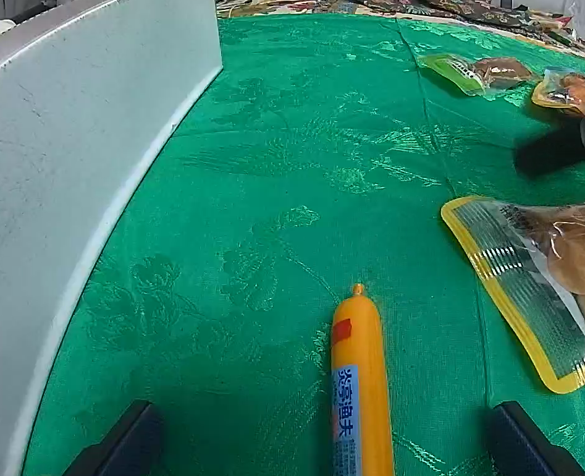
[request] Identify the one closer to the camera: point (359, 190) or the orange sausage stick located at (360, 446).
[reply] orange sausage stick located at (360, 446)
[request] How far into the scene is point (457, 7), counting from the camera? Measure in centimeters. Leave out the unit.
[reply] 77.2
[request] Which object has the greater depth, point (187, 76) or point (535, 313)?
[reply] point (187, 76)
